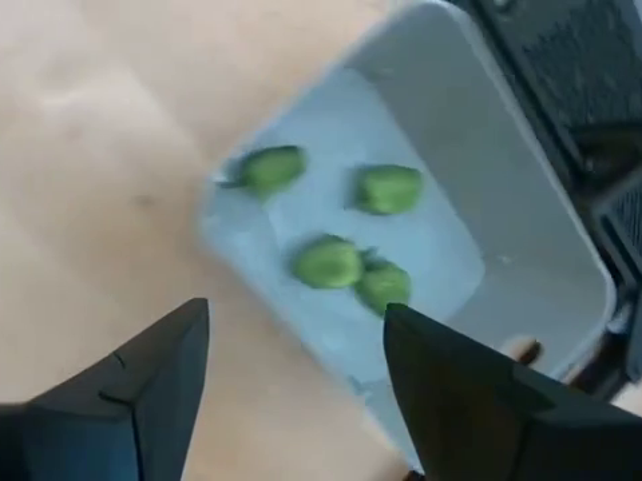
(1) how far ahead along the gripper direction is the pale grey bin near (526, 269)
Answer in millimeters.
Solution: Close to 149 millimetres.
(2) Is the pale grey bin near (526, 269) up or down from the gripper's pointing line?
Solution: The gripper should go down.
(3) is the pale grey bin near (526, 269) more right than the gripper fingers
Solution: yep
